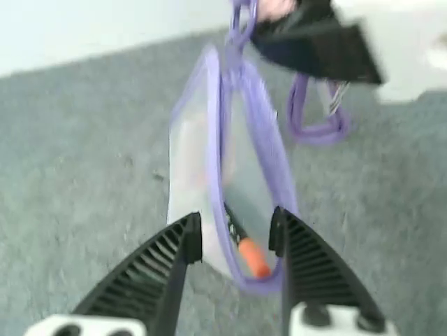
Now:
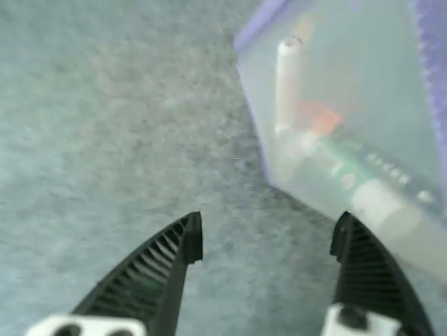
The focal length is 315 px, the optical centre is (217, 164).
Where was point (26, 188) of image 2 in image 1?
out of view
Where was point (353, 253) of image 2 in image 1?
on the gripper
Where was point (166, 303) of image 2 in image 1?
on the gripper
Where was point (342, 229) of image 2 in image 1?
on the gripper
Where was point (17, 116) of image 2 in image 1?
out of view
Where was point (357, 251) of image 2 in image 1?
on the gripper
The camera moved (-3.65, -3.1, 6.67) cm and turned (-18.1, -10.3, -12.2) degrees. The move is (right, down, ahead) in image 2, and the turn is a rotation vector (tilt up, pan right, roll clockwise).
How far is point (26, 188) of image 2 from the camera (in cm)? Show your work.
Match in image 1: out of view, so can't triangulate
Estimated depth ≈ 25.1 cm
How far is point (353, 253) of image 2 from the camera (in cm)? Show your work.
Match in image 1: it moves with the camera, so can't triangulate
Estimated depth ≈ 9.9 cm
